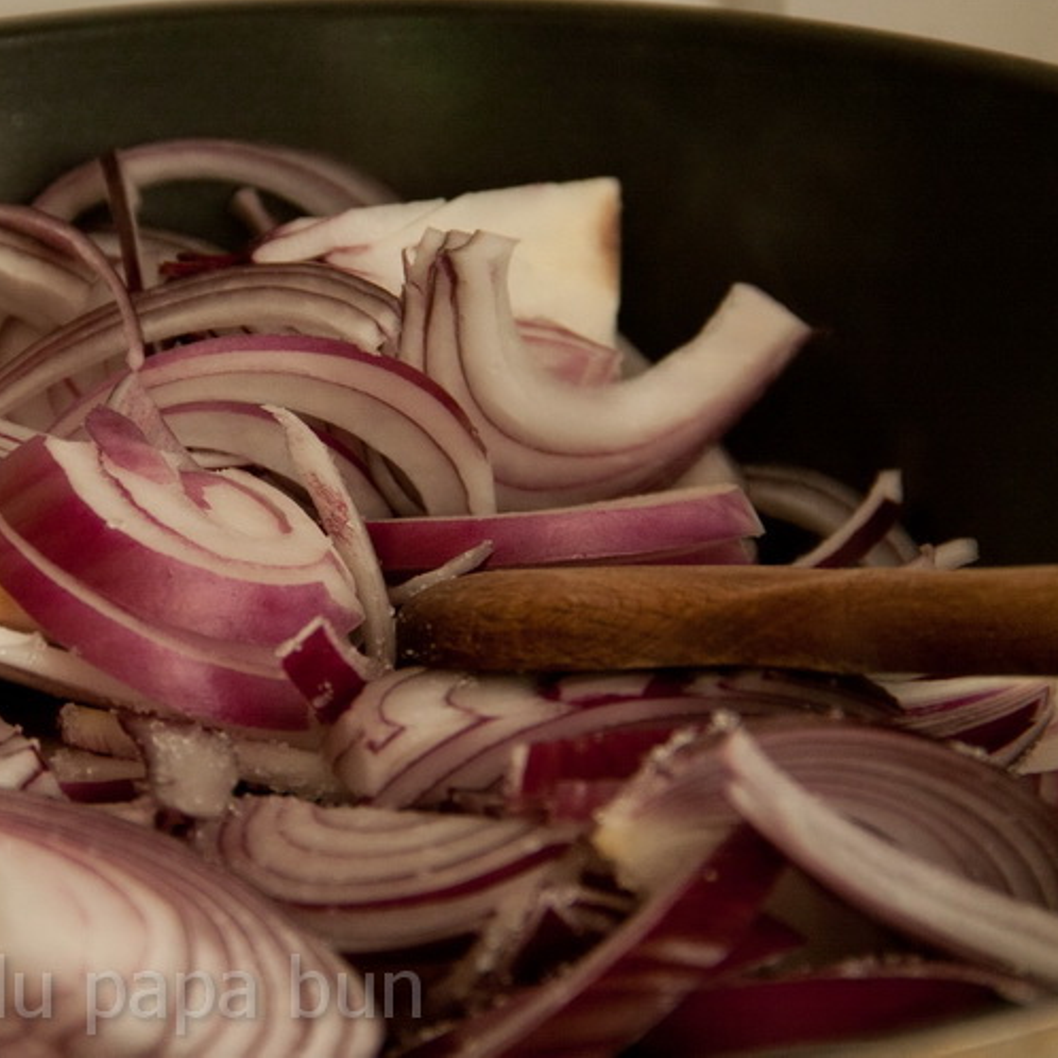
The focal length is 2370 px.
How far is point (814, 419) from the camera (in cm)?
36.8
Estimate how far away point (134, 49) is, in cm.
37.1
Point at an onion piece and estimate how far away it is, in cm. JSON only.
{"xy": [874, 797], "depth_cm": 25.2}
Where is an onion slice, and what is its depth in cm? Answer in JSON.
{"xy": [385, 867], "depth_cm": 25.9}
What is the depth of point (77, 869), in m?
0.246
